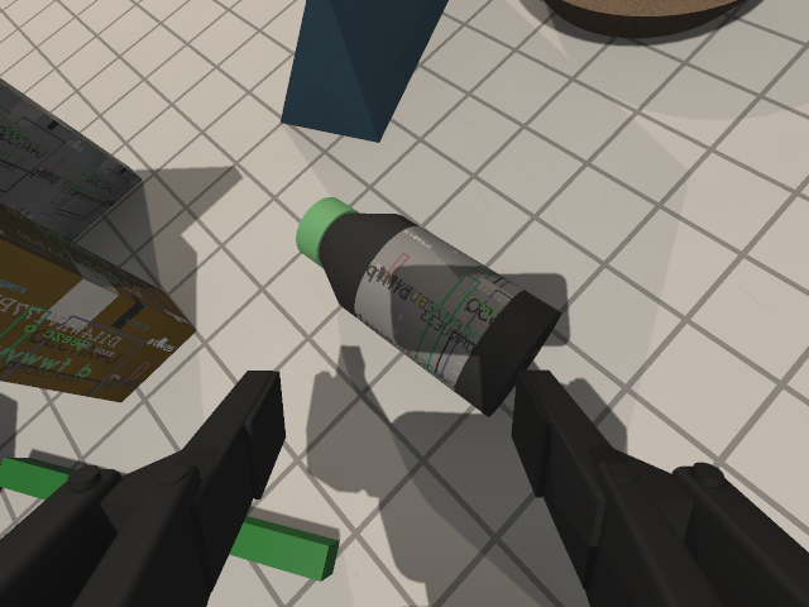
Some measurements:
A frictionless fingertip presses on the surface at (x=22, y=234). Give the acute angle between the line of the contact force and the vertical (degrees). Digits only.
90

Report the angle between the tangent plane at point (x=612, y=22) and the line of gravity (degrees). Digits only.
33

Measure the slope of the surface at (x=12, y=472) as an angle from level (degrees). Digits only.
0

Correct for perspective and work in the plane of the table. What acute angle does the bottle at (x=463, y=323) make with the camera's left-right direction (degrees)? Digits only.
39

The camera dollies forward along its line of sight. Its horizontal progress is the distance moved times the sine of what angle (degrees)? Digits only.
23

